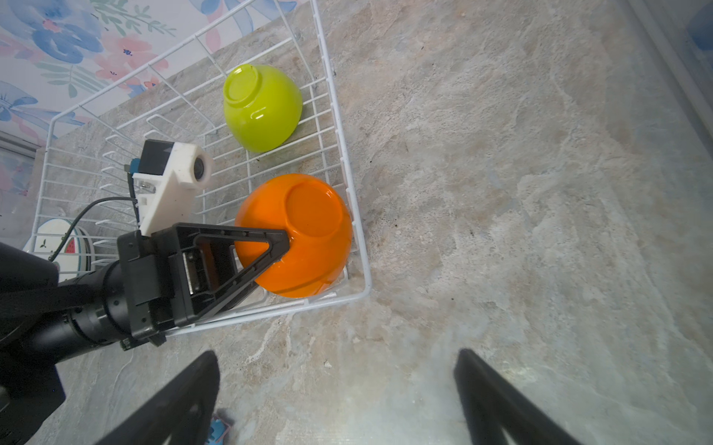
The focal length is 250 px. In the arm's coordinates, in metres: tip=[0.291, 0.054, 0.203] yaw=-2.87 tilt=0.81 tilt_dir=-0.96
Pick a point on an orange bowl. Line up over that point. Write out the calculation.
Orange bowl: at (309, 230)
Where the gripper would land: (394, 323)
Error right in the picture ≈ -0.053 m
Error up in the picture ≈ 0.075 m
Picture right, in the arm's axes = (cos(yaw), sin(yaw)) = (cos(-2.87), sin(-2.87)) = (-0.963, -0.268)
Picture up, in the arm's axes = (-sin(yaw), cos(yaw)) = (0.268, -0.963)
Move = error right · picture right + error up · picture up = -0.053 · (-0.963, -0.268) + 0.075 · (0.268, -0.963) = (0.071, -0.058) m
Target = tip + move = (0.291, 0.054) + (0.071, -0.058) = (0.362, -0.004) m
Length of the move = √(0.071² + (-0.058)²) = 0.092 m
Lined up before the move (within 0.02 m)? 0.092 ≥ 0.02, so no
